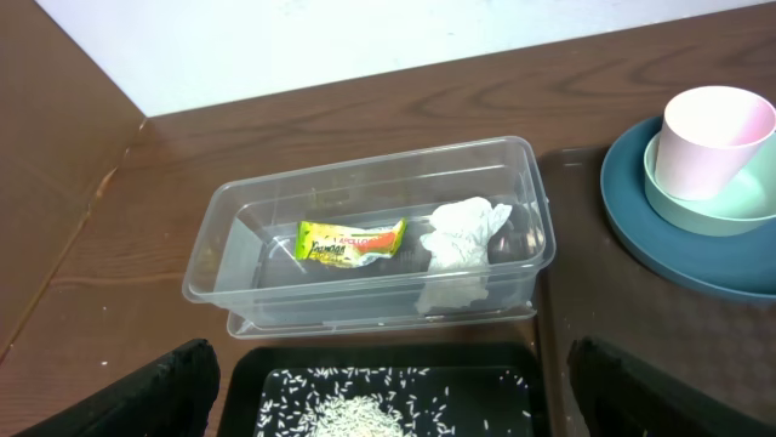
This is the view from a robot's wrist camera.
How far past the fingertips, in the pointing direction, is the yellow-green-orange snack wrapper? No need to be exact. Answer: About 298 mm.
Should the end effector go left or right so it's aligned with the cup? Answer: Right.
Is the rice-strewn black tray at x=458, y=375 left or right of the gripper, and by how much? No need to be exact. Answer: Right 61 mm.
Looking at the image, is the yellow-green-orange snack wrapper situated on the gripper's left or right? Answer: Left.
Lateral offset, tool tip to the white tissue? No need to be exact. Answer: Right 77 mm.
How far is the cup in front of your fingers, counting only the direction they point? No need to be exact. Answer: About 273 mm.
How far forward is the white tissue, measured from the fingertips along where the gripper points? No need to be exact. Answer: About 282 mm.
At what distance from the camera does the rice-strewn black tray appear? No need to be exact. Answer: About 346 mm.
